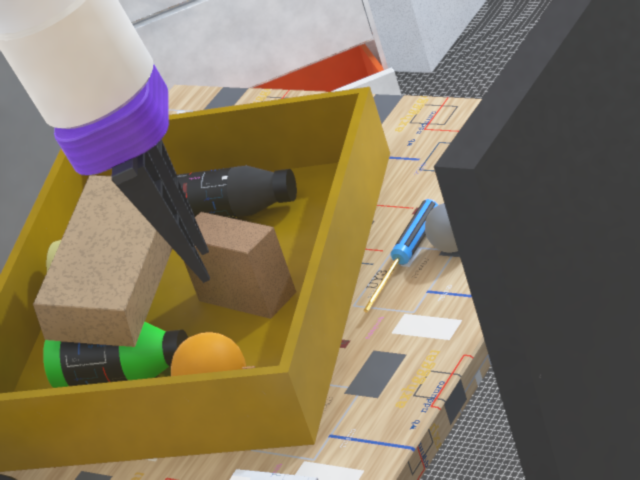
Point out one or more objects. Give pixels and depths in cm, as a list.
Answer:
- box [242, 267]: 173.7 cm

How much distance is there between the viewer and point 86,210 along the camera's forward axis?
1.76 meters

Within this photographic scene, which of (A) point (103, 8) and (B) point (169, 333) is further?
(B) point (169, 333)

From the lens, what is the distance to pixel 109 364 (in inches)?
67.34

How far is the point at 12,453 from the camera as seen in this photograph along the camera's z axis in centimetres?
168.1

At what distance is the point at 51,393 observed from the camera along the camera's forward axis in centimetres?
163.5

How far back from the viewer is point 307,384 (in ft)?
5.30

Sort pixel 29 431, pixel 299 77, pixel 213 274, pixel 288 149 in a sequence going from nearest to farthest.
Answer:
pixel 29 431 → pixel 213 274 → pixel 288 149 → pixel 299 77

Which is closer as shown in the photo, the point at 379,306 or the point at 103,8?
the point at 103,8

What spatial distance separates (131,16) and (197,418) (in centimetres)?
134.7

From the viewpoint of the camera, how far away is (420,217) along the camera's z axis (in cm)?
179.6

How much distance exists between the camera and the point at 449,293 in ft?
5.66

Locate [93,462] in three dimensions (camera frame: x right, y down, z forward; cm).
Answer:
(-18.3, 18.0, 167.0)

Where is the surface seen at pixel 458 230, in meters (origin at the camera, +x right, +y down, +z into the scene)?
(0.062, -0.004, 0.927)

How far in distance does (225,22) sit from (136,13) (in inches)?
5.13

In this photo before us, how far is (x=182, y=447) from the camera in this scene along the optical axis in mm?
1642

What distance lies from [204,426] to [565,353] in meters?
0.67

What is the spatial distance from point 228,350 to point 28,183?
671 millimetres
